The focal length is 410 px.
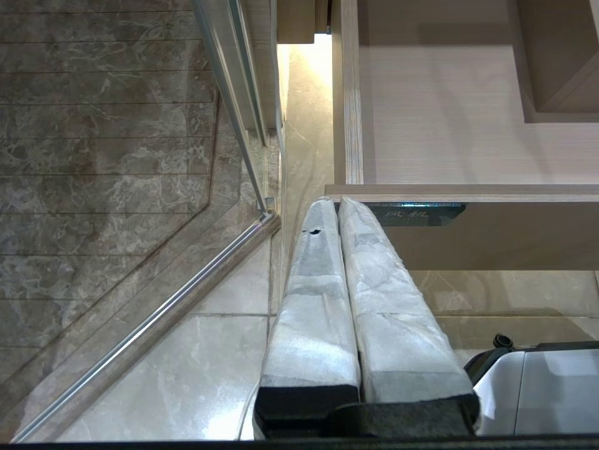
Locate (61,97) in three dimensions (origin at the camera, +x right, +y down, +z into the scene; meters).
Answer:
(-0.461, -0.247, 0.784)

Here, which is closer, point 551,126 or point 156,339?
point 551,126

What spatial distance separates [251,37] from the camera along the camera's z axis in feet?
1.699

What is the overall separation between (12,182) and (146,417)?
0.476m

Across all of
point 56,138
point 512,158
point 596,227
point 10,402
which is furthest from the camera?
point 56,138

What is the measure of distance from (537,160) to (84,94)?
0.789 metres

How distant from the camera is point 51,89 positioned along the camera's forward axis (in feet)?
2.593

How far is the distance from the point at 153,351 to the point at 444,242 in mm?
498

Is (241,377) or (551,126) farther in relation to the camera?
(241,377)

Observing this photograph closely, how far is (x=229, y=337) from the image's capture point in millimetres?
659

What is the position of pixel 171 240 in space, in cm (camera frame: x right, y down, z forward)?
(-21.9, 2.6, 69.6)

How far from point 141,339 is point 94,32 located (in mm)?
632

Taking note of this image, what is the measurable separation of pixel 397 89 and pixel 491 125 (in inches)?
5.11

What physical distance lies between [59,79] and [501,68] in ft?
2.591

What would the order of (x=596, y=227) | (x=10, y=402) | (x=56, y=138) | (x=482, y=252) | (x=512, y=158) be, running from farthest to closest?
(x=56, y=138) > (x=10, y=402) > (x=512, y=158) > (x=482, y=252) > (x=596, y=227)

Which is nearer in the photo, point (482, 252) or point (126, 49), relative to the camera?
point (482, 252)

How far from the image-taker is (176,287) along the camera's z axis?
66.1cm

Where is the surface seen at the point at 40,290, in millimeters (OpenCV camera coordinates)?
(-424, 108, 661)

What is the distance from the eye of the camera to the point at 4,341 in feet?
2.092

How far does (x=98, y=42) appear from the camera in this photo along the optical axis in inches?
32.46

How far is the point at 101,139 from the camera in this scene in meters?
0.756

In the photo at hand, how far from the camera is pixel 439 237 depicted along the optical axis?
1.168 ft

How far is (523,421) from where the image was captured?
43.2 cm
